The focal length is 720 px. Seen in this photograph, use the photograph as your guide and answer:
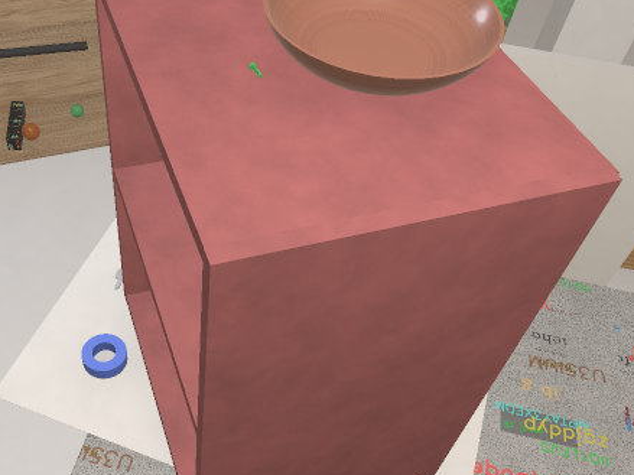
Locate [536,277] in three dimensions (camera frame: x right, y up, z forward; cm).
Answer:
(17.8, -3.4, 61.6)

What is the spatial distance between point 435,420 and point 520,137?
0.34m

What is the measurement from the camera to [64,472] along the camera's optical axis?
1500mm

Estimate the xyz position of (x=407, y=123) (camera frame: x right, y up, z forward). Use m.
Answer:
(0.067, 0.086, 0.566)

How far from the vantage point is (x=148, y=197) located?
815 millimetres

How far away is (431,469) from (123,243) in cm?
48.8

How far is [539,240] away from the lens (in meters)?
0.57

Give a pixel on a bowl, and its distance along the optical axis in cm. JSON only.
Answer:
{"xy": [381, 20], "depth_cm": 65.4}

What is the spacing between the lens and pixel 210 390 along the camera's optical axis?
552 millimetres

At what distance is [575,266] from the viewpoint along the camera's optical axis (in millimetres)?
1532

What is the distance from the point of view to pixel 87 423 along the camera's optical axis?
884 millimetres

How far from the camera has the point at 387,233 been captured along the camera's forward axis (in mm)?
489

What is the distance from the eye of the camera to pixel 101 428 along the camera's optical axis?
88.3 cm
